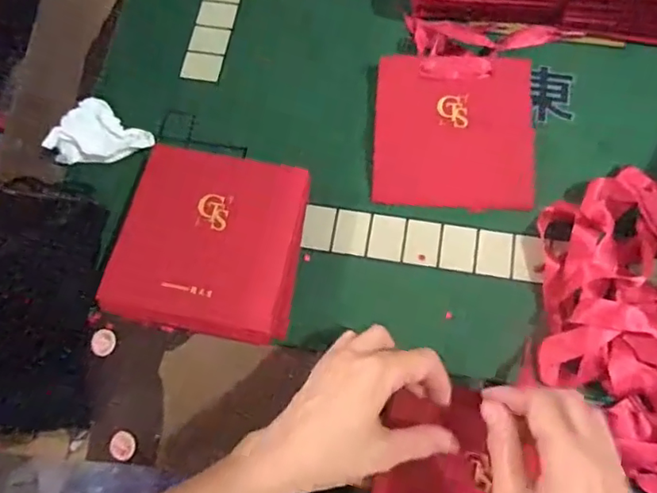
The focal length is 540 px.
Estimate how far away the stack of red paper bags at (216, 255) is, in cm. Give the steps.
Edge pixels: (120, 228), (298, 260)
Real size: about 15.3 cm
Size in pixels = sqrt((298 - 120)^2 + (260 - 228)^2) = 181 px
Distance from the camera = focal length * real size / size in pixels = 540 * 15.3 / 181 = 45.6 cm
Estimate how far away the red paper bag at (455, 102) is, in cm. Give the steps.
Edge pixels: (469, 25), (470, 212)
Real size: about 17.2 cm
Size in pixels = sqrt((470 - 469)^2 + (212 - 25)^2) = 187 px
Distance from the camera = focal length * real size / size in pixels = 540 * 17.2 / 187 = 49.7 cm
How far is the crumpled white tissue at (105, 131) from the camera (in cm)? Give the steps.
Edge pixels: (42, 141), (155, 141)
Real size: about 10.4 cm
Size in pixels = 155 - 42 = 113 px
Distance from the camera = focal length * real size / size in pixels = 540 * 10.4 / 113 = 49.7 cm
